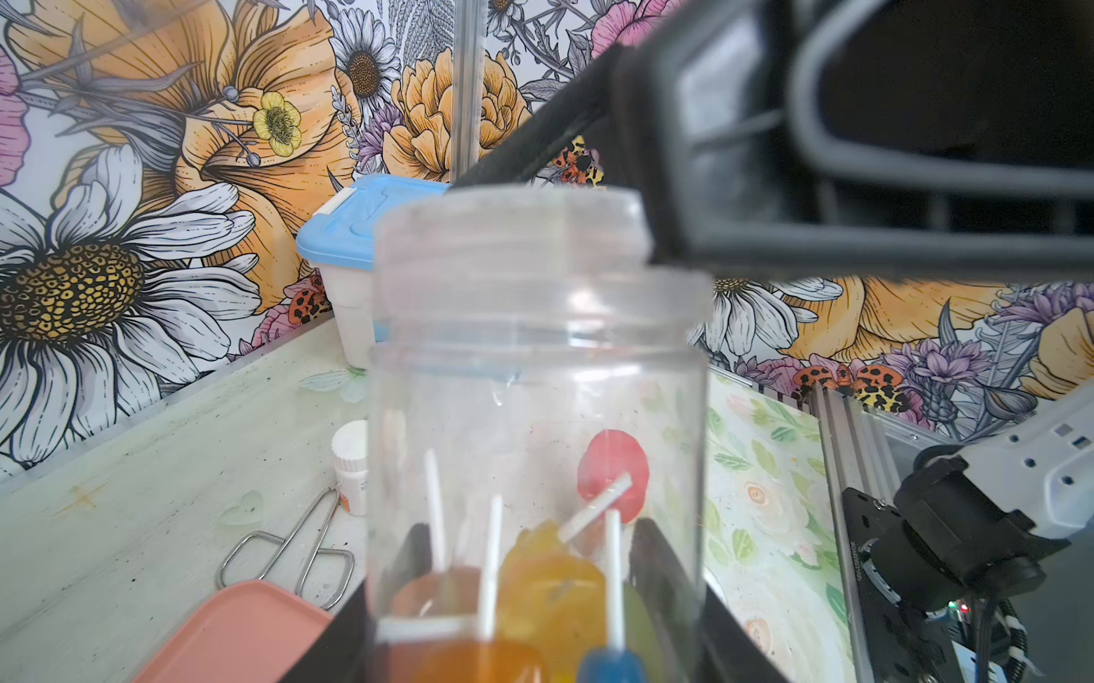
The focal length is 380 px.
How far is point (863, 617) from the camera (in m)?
0.364
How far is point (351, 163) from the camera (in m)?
0.582
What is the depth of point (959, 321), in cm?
52.9
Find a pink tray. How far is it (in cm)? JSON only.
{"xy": [252, 629], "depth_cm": 29.4}
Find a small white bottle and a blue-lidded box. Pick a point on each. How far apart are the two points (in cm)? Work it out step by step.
Small white bottle: pixel (351, 437), depth ~ 34.5 cm
Blue-lidded box: pixel (336, 243), depth ~ 40.3 cm
Offset across the image ~ 18.1 cm
Depth offset = 40.3 - 34.5 = 5.8 cm
Total distance = sqrt(offset across the image**2 + depth offset**2) = sqrt(18.1**2 + 5.8**2) = 19.0 cm
